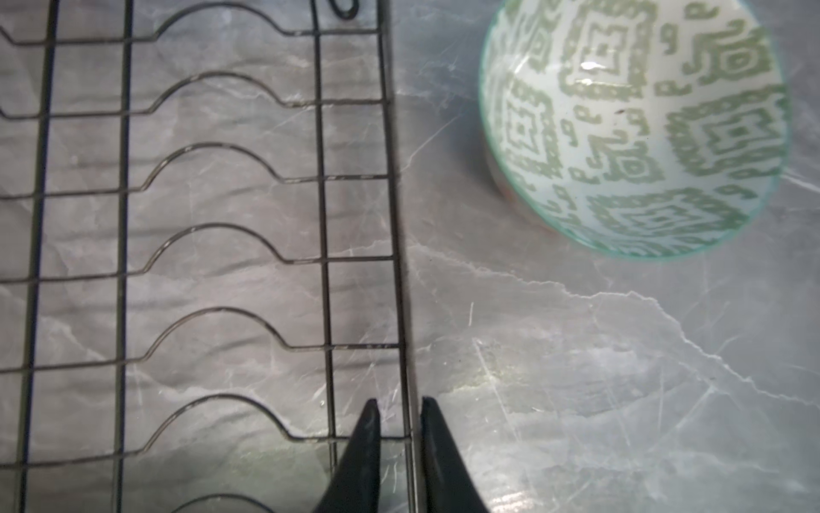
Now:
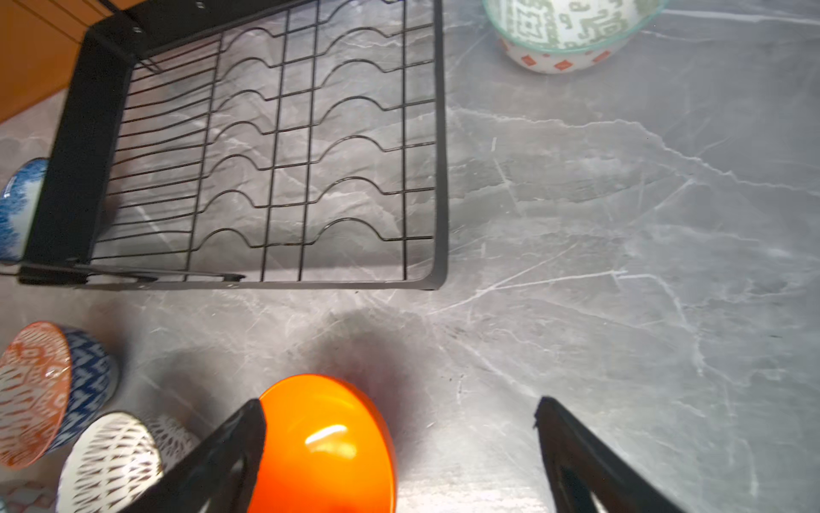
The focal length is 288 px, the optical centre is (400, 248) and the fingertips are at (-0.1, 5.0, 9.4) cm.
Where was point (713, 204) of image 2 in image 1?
[736, 423]
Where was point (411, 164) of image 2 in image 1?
[340, 351]
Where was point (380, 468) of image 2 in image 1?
out of view
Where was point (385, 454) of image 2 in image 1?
out of view
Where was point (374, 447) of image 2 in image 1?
out of view
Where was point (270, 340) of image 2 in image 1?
out of view
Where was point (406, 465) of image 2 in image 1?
out of view
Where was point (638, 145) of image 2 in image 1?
[655, 333]
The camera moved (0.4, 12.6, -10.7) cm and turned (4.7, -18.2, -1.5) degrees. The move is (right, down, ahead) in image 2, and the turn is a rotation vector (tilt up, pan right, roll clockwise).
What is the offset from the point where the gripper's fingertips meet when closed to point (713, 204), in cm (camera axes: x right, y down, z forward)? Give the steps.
Match in image 1: (736, 423)
Lens distortion: small
Corrected for the turn = (736, 423) rotated by (-4.7, 18.2, 1.5) degrees = (1151, 627)
Disparity in x = 1151 - 713 = 438 px
Pixels from centre = 1151 - 400 = 751 px
Depth = (focal length * move right - pixels from centre * move ahead) / disparity = (288 * 0.4 - 751 * (-10.7)) / 438 = (115.2 - (-8035.7)) / 438 = 8150.9 / 438 = 18.6 cm
Right of the camera ≈ 20.3 cm
Down from the camera ≈ -2.6 cm
Offset = (right, down, depth) - fingertips = (20.3, -2.6, 18.6) - (-0.1, 5.0, 9.4) = (20.4, -7.6, 9.2) cm
Between the fingers? no
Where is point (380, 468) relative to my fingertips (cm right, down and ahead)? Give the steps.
Match in image 1: out of view, so can't triangulate
Estimated depth ≈ 20.2 cm
Right of the camera ≈ -1.4 cm
Down from the camera ≈ 14.5 cm
Offset = (right, down, depth) - fingertips = (-1.4, 14.5, 20.2) - (-0.1, 5.0, 9.4) = (-1.3, 9.5, 10.8) cm
Between the fingers? no
